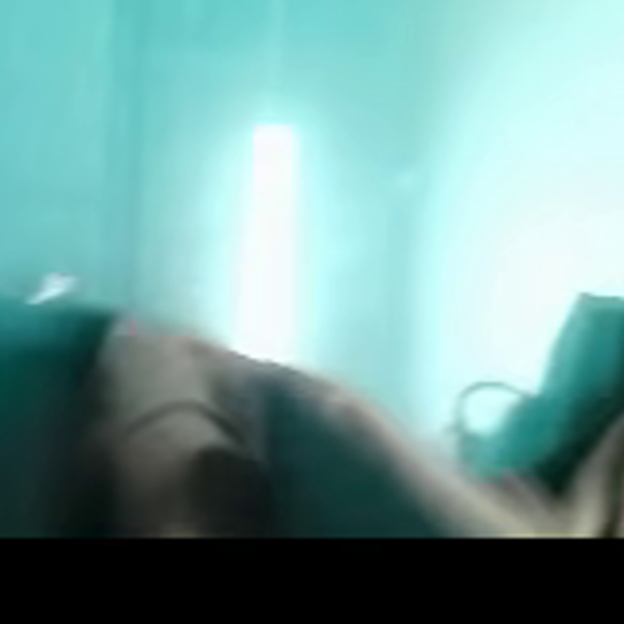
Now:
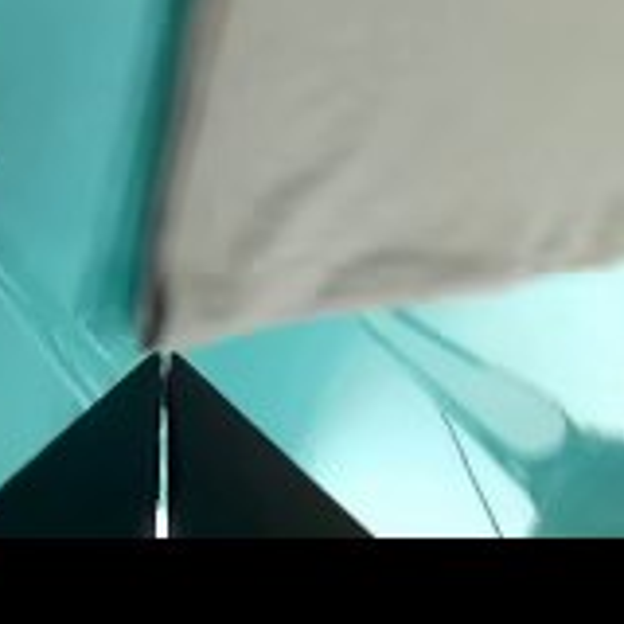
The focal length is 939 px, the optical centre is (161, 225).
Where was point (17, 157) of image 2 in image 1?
out of view
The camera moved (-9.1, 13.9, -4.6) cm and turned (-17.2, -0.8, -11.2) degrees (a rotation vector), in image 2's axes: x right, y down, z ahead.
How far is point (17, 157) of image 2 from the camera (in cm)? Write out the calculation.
In image 1: out of view, so can't triangulate
Depth by eye: about 23.8 cm
